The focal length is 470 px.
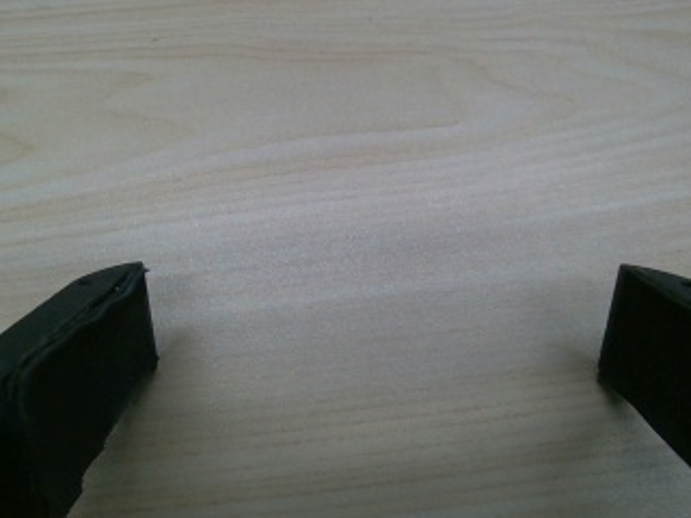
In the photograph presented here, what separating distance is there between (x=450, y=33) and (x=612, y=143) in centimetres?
5.8

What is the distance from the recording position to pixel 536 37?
0.470 feet

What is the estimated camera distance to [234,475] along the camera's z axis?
0.09 metres

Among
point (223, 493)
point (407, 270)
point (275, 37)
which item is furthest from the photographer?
point (275, 37)

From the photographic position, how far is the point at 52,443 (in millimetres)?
61

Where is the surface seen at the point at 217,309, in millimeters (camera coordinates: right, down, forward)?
(-29, 11, 105)

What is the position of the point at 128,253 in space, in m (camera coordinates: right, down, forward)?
(-0.052, -0.001, 0.111)

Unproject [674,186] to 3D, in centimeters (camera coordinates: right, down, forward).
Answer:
(8.4, -1.8, 12.0)

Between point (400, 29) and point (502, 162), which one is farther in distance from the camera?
point (400, 29)

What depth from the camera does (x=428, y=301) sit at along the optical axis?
0.350 ft

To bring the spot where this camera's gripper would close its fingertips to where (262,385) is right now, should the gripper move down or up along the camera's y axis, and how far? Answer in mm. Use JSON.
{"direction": "down", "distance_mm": 19}

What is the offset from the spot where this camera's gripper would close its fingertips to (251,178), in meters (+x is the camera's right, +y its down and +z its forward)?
(-0.031, -0.028, 0.007)

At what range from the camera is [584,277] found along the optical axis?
0.11 m

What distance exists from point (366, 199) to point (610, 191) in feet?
0.20

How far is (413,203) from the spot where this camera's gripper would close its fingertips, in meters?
0.02

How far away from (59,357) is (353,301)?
0.06m

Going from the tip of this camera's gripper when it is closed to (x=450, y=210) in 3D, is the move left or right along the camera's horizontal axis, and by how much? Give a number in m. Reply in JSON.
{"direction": "right", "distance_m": 0.019}

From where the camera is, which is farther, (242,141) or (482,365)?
(242,141)

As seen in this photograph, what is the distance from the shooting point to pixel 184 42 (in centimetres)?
14.2

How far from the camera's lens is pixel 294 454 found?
0.09 metres

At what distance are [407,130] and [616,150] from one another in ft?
0.18

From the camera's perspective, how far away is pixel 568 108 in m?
0.13

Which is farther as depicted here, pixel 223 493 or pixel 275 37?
pixel 275 37

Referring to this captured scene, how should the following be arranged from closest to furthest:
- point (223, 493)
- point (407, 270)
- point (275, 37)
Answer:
1. point (223, 493)
2. point (407, 270)
3. point (275, 37)

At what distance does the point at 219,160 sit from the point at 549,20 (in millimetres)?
111

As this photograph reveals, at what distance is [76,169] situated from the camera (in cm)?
12.1

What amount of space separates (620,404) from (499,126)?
75mm
